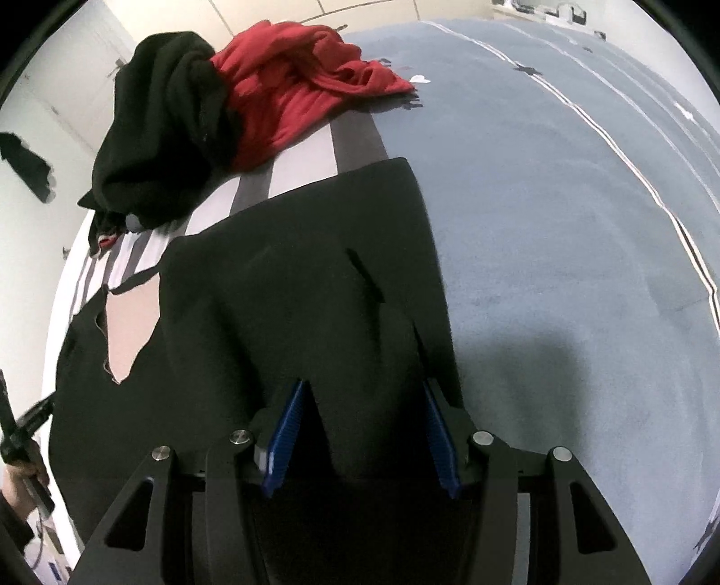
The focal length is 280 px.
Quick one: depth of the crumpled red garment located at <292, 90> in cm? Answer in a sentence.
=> From the look of it, the crumpled red garment located at <292, 90> is 21.0cm from the camera.
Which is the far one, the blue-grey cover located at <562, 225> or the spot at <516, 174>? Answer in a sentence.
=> Comparing the blue-grey cover located at <562, 225> with the spot at <516, 174>, the object at greater depth is the spot at <516, 174>.
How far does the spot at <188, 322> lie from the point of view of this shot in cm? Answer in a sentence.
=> Looking through the camera, the spot at <188, 322> is about 14.9cm away.
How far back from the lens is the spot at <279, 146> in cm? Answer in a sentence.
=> The distance from the camera to the spot at <279, 146> is 23.1cm.
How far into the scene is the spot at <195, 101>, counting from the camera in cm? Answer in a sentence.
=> The camera sees the spot at <195, 101> at a depth of 16.0cm.
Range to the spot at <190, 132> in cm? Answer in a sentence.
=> The spot at <190, 132> has a depth from the camera of 18.0cm.
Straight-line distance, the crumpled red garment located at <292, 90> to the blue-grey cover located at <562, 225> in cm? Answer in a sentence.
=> The crumpled red garment located at <292, 90> and the blue-grey cover located at <562, 225> sit about 27.0cm from each other.
